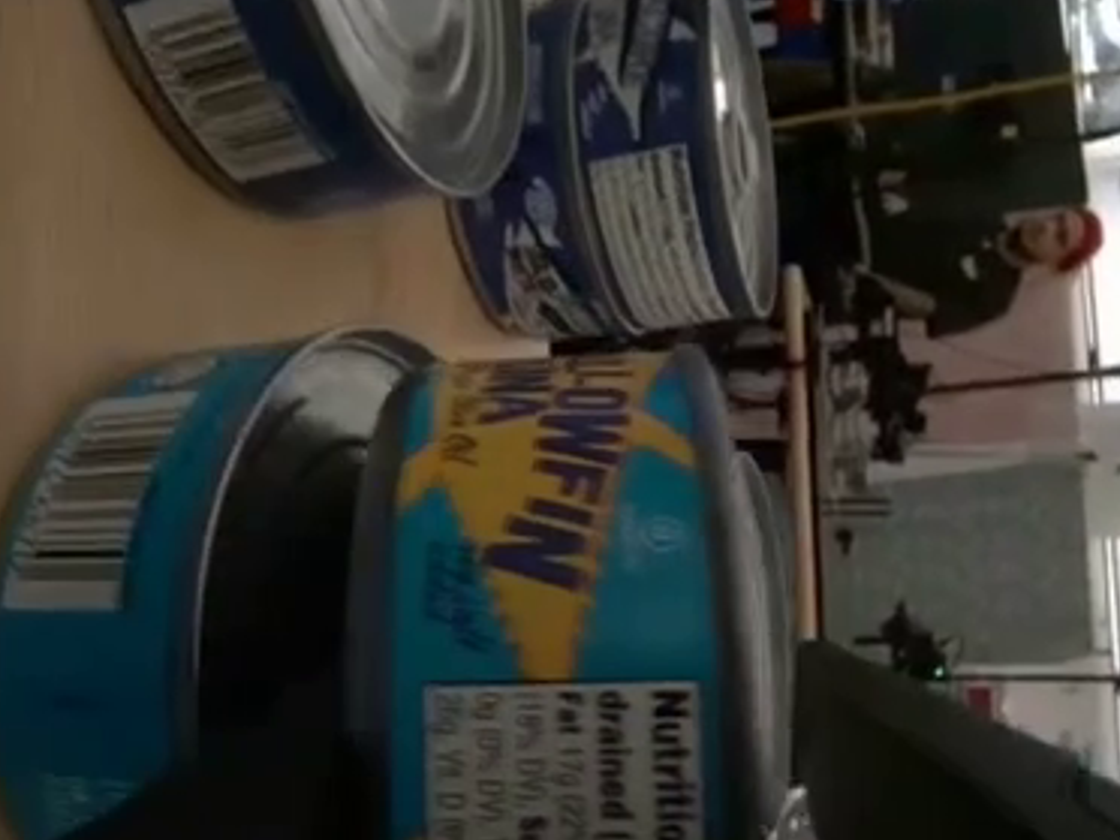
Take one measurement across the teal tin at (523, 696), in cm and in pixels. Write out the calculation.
True size ≈ 3.7 cm
Edges: (350, 699), (774, 692)
Size in pixels = √((774 - 350)² + (699 - 692)²) = 424 px
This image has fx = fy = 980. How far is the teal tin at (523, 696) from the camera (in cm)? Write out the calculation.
Depth = focal length · true size / size in pixels = 980 · 3.7 / 424 = 8.6 cm
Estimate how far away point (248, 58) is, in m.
0.131
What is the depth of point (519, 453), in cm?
9.2
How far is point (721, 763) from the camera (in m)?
0.084
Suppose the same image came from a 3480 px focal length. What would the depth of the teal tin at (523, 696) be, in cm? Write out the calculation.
Depth = focal length · true size / size in pixels = 3480 · 3.7 / 424 = 30.4 cm
